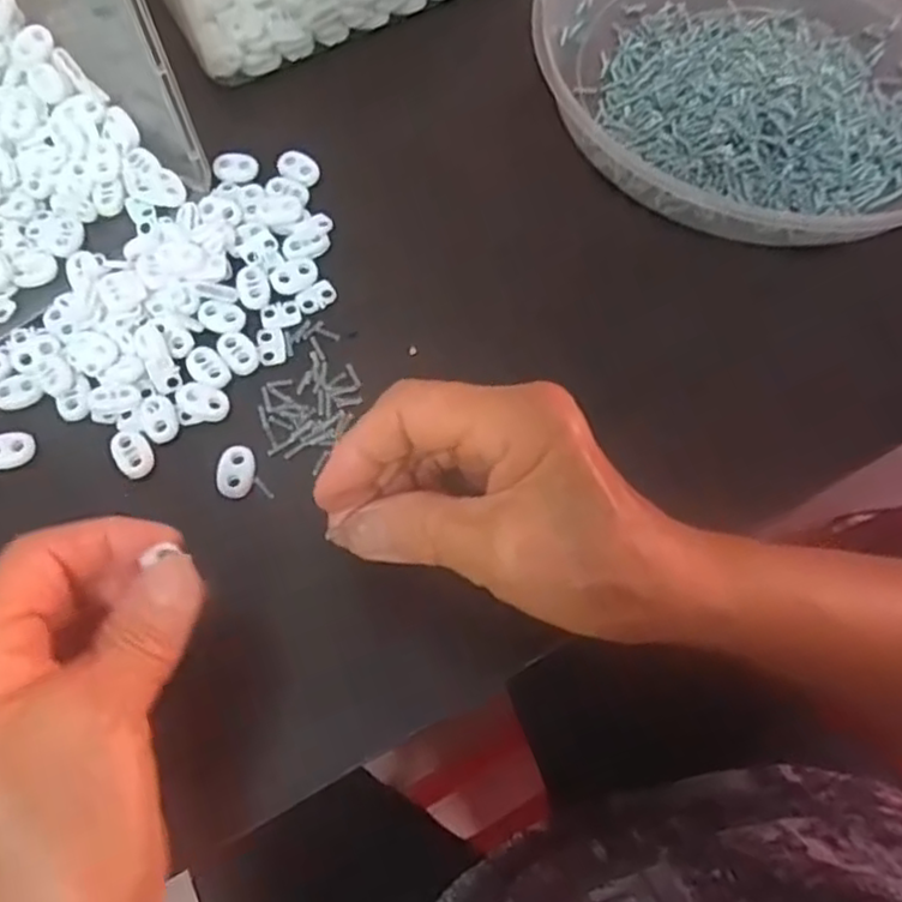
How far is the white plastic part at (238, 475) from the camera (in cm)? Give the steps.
Edges: (236, 445), (235, 499)
Actual size ≈ 2.3 cm
Size in the image = √((236 − 235)² + (499 − 445)²) = 54 px
Focal length ≈ 770 px
Distance from the camera = focal length × actual size ÷ size in the image = 770 × 2.3 ÷ 54 = 32.8 cm
